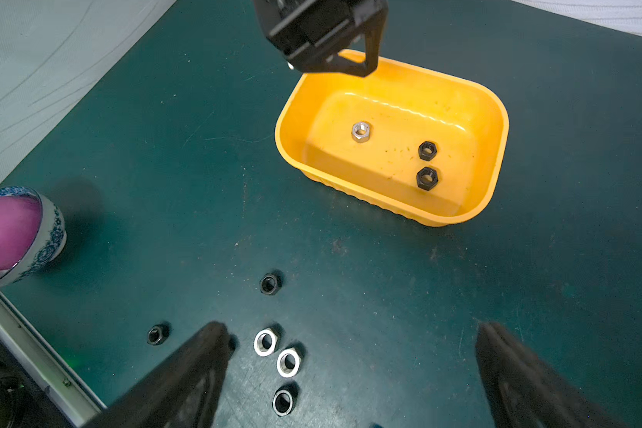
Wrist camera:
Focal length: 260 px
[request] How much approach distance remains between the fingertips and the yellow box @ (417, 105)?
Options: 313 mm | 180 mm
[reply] 313 mm
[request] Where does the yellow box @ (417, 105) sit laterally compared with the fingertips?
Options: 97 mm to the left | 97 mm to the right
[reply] 97 mm to the right
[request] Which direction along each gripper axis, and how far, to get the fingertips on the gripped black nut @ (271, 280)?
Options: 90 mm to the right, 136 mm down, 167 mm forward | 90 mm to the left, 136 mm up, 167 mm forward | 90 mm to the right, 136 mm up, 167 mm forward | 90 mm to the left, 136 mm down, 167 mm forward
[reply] 90 mm to the left, 136 mm down, 167 mm forward
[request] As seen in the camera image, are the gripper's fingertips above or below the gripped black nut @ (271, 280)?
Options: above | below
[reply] below
